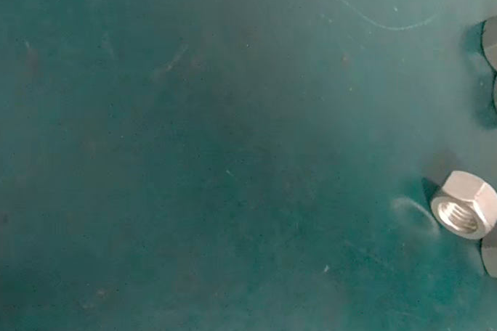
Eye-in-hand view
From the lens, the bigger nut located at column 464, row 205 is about 0.180 metres away.
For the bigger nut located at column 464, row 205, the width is 0.023 metres.
